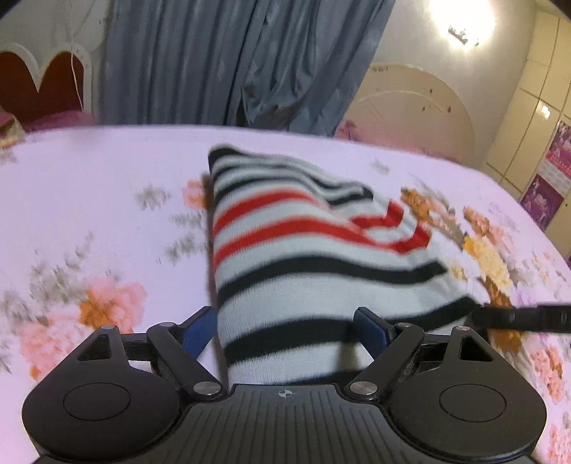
In three-dimensional space, how far apart are the floral bed sheet near (89, 214) and the small knit garment near (303, 250) in m?
Answer: Measured point to point, the floral bed sheet near (89, 214) and the small knit garment near (303, 250) are 0.229 m apart.
If I'm looking through this camera, how far away is the surface at (279, 338) in m?
Answer: The distance between the lens and the surface at (279, 338) is 0.137 m.
Is the surface at (335, 112) farther from the camera than the floral bed sheet near (89, 214), or is it the other way around?
Answer: Of the surface at (335, 112) and the floral bed sheet near (89, 214), the one with the larger depth is the surface at (335, 112).
How far does the surface at (335, 112) sit from the surface at (120, 109) in m?
Answer: The straight-line distance between the surface at (120, 109) and the surface at (335, 112) is 1.188 m.
Distance of the surface at (333, 103) relative to the surface at (338, 263) in m?
Answer: In the real scene, the surface at (338, 263) and the surface at (333, 103) are separated by 1.391 m, point to point.
